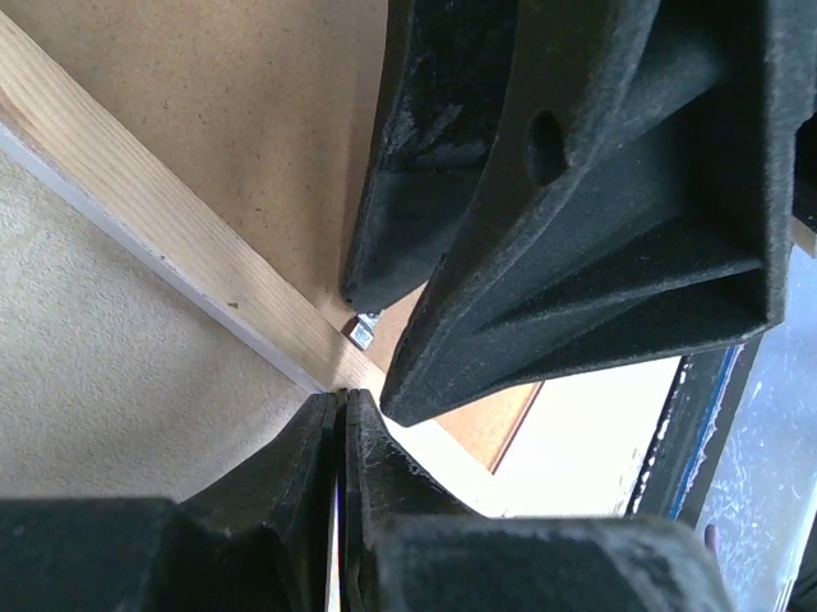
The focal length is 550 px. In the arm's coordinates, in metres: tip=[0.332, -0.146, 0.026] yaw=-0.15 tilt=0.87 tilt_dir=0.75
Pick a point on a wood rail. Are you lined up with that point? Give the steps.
Wood rail: pixel (139, 204)
Where the gripper would land if lowered vertically: (307, 386)
Error right in the image ≈ -0.049 m
Error up in the image ≈ 0.052 m
Image right, in the arm's axes = (cos(yaw), sin(yaw)) = (cos(-0.15), sin(-0.15)) = (0.989, -0.149)
Image up, in the arm's axes = (-sin(yaw), cos(yaw)) = (0.149, 0.989)
Move = error right × image right + error up × image up = -0.049 × (0.989, -0.149) + 0.052 × (0.149, 0.989) = (-0.041, 0.059) m
New position = tip + move = (0.332, -0.146) + (-0.041, 0.059) = (0.291, -0.087) m
Length of the move = √((-0.041)² + 0.059²) = 0.072 m
Lined up (within 0.02 m)? 0.072 ≥ 0.02, so no
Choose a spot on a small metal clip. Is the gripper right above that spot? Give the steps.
Small metal clip: pixel (364, 333)
Where the gripper would land if lowered vertically: (307, 386)
Error right in the image ≈ 0.014 m
Error up in the image ≈ 0.016 m
Image right, in the arm's axes = (cos(yaw), sin(yaw)) = (cos(-0.15), sin(-0.15)) = (0.989, -0.149)
Image up, in the arm's axes = (-sin(yaw), cos(yaw)) = (0.149, 0.989)
Move = error right × image right + error up × image up = 0.014 × (0.989, -0.149) + 0.016 × (0.149, 0.989) = (0.016, 0.014) m
New position = tip + move = (0.332, -0.146) + (0.016, 0.014) = (0.348, -0.132) m
Length of the move = √(0.016² + 0.014²) = 0.021 m
Lined up (within 0.02 m)? 0.021 ≥ 0.02, so no
